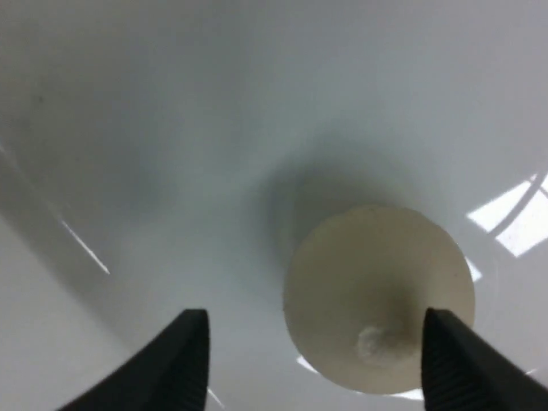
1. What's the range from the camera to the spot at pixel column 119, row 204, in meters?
0.152m
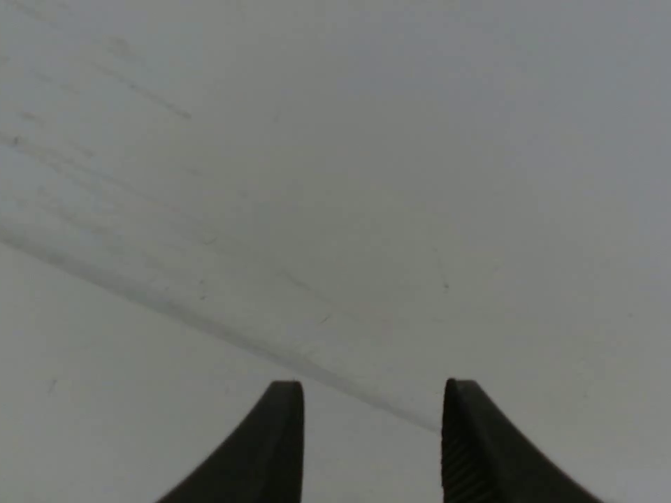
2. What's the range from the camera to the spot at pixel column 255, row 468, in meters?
0.084m
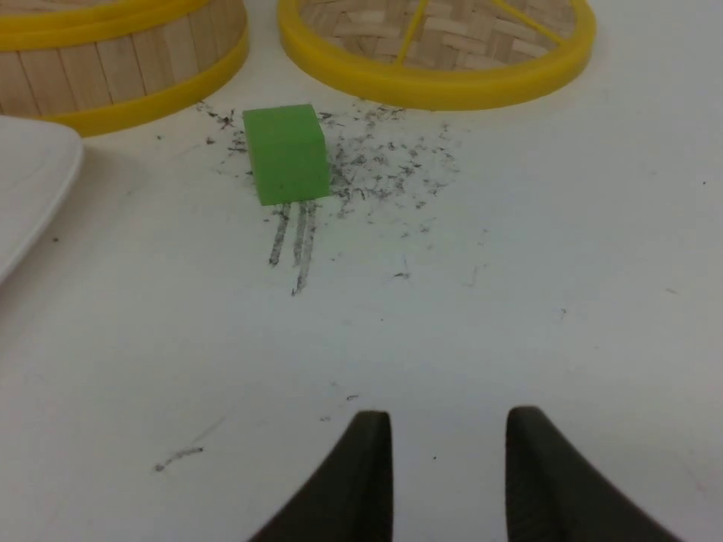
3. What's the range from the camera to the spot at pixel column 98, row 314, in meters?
0.294m
